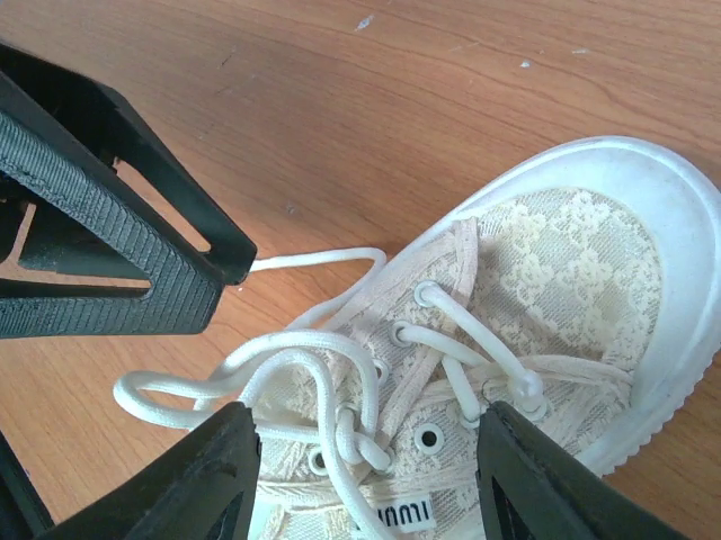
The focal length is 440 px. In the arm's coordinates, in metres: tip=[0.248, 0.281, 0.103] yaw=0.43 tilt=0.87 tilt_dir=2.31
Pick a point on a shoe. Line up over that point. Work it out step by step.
Shoe: pixel (559, 297)
Spot straight below the gripper: (410, 428)
Gap right in the picture: about 0.047 m
Gap up in the picture: about 0.040 m
Picture right, in the arm's axes = (cos(yaw), sin(yaw)) = (cos(0.43), sin(0.43)) = (0.909, 0.417)
Picture up, in the arm's axes = (-sin(yaw), cos(yaw)) = (-0.417, 0.909)
Move = gap right * picture right + gap up * picture up = 0.047 * (0.909, 0.417) + 0.040 * (-0.417, 0.909) = (0.026, 0.056) m
Goal = tip + move = (0.248, 0.281) + (0.026, 0.056) = (0.274, 0.337) m
Distance to move = sqrt(0.026^2 + 0.056^2) = 0.062 m
Lined up already (within 0.02 m)? 0.062 >= 0.02, so no
